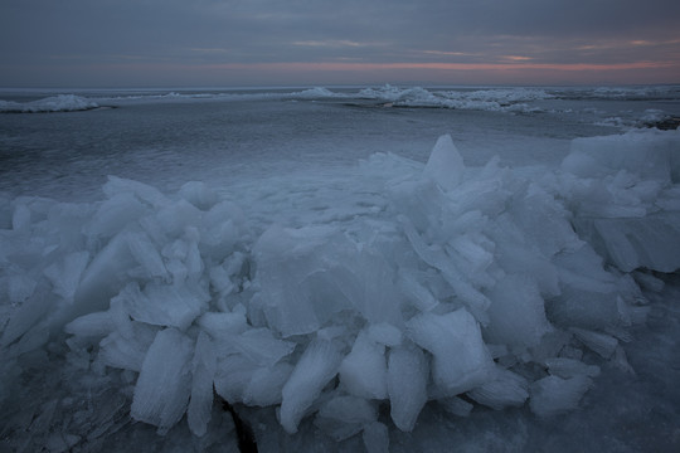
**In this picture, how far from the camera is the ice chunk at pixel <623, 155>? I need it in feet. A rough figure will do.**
8

